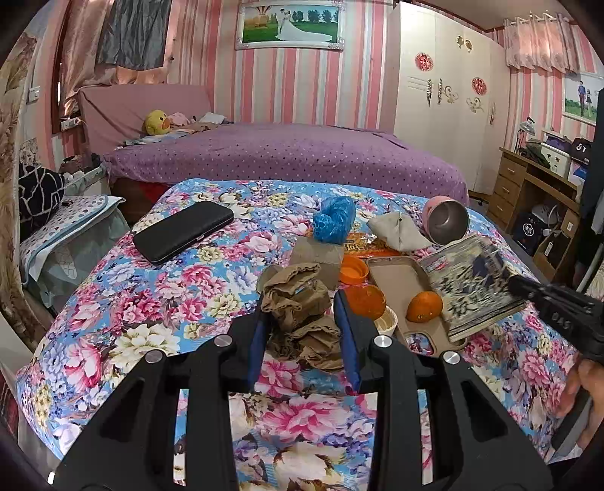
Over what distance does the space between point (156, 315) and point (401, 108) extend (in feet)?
8.21

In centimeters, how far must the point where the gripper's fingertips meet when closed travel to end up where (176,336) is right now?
13.0

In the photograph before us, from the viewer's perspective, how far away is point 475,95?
167.5 cm

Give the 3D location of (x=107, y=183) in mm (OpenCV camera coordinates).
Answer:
(-1144, -336, 994)

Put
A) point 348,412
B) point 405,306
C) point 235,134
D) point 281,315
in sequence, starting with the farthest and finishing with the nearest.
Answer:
point 235,134 → point 405,306 → point 348,412 → point 281,315

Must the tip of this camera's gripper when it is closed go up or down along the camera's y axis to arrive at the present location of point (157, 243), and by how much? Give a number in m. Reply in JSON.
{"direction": "up", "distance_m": 0.032}

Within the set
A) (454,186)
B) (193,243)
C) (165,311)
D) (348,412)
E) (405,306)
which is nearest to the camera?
(348,412)

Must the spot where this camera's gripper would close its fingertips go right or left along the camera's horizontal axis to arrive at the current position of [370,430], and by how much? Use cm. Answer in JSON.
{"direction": "right", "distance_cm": 4.8}

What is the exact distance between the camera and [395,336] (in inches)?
7.48

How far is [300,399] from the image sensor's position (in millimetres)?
135

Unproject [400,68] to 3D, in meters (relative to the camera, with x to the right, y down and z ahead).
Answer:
(0.981, -1.705, 1.700)

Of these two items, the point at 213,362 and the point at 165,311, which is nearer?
the point at 213,362

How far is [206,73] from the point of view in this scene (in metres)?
2.28

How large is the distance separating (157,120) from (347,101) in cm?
213.3

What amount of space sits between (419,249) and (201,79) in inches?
129.39

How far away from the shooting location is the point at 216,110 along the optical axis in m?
2.57

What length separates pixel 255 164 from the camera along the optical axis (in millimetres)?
990

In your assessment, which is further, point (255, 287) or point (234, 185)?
point (234, 185)

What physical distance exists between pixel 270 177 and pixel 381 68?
2443mm

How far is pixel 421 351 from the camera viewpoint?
17.6 cm

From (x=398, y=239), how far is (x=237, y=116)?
9.774 ft

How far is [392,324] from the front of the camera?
180mm

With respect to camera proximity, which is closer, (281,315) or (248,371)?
(248,371)

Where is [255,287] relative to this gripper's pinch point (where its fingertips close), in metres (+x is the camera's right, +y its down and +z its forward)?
(-0.049, 0.015, 0.112)

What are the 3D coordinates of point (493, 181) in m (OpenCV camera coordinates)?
(2.410, -0.743, 2.123)

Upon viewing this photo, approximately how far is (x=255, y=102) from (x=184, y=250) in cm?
287.1

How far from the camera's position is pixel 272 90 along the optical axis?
95.92 inches
